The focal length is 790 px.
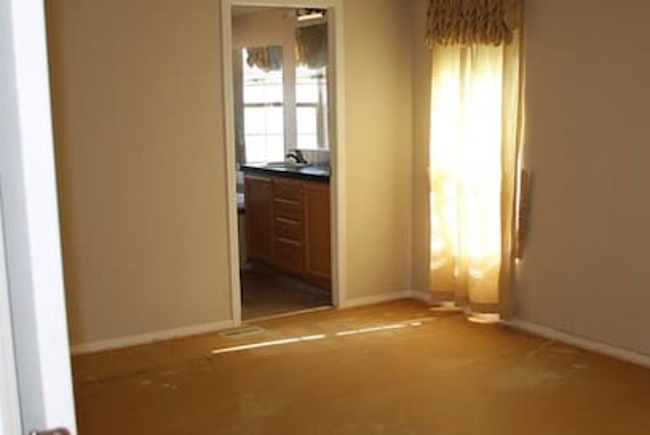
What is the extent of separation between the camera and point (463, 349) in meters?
4.51

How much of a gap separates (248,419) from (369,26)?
2.98 metres

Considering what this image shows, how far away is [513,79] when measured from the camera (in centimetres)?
474

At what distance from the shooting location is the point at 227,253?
5.06 m

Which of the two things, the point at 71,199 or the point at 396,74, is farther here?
the point at 396,74

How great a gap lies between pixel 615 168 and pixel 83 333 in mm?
3136

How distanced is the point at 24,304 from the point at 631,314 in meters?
3.91

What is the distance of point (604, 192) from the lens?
433cm

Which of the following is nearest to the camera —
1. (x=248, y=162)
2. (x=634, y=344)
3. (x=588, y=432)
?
(x=588, y=432)

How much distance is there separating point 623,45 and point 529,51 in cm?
66

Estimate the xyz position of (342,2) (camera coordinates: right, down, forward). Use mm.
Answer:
(121, -1422, 5292)

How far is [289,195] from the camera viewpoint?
616 centimetres

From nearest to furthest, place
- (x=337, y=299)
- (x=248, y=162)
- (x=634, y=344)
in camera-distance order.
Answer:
1. (x=634, y=344)
2. (x=337, y=299)
3. (x=248, y=162)

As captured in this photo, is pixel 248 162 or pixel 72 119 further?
pixel 248 162

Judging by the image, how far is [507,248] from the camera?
488 centimetres

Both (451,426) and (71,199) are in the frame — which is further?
(71,199)

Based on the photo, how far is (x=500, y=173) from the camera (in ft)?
16.0

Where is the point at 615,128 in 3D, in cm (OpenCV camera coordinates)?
(159, -49, 422)

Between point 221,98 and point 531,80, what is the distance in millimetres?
1881

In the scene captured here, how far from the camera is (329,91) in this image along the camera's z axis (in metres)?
5.41

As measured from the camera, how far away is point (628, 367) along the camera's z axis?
162 inches

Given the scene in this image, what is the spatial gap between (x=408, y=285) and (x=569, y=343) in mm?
1567

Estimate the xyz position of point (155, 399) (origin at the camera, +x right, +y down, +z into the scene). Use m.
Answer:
(-0.82, 0.88, 3.86)
